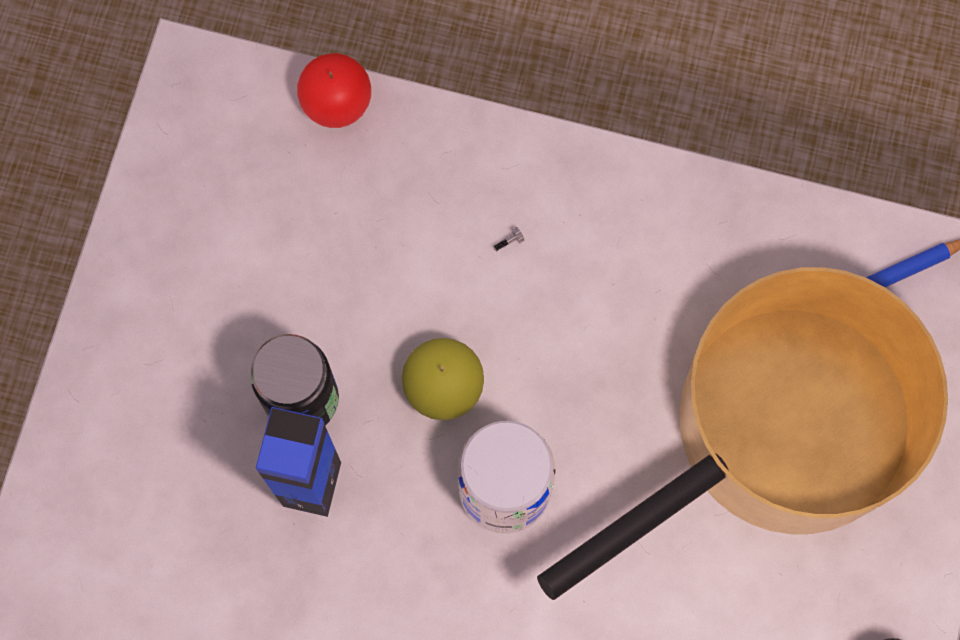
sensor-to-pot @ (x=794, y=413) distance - 1.51 m
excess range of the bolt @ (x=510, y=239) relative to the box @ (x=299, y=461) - 0.23 m
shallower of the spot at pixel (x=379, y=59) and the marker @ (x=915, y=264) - the marker @ (x=915, y=264)
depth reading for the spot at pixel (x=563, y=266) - 1.55 m
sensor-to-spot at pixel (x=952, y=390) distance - 1.52 m
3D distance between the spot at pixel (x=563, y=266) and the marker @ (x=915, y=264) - 0.30 m
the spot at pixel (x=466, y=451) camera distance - 1.39 m
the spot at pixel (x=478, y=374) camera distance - 1.47 m
